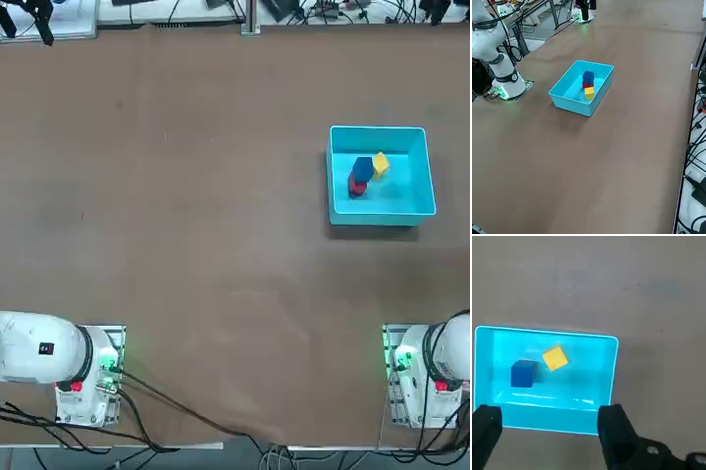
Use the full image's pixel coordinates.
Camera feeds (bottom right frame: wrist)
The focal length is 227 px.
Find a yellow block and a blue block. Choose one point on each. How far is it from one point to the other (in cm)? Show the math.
Yellow block: at (555, 358), depth ≈ 55.9 cm
Blue block: at (522, 374), depth ≈ 51.7 cm
Difference across the image ≈ 8.1 cm
Depth difference = 55.9 − 51.7 = 4.2 cm
Total distance = √(difference across the image² + depth difference²) = √(8.1² + 4.2²) = 9.1 cm
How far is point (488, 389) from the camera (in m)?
0.598
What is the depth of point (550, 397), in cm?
62.8
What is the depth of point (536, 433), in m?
0.649
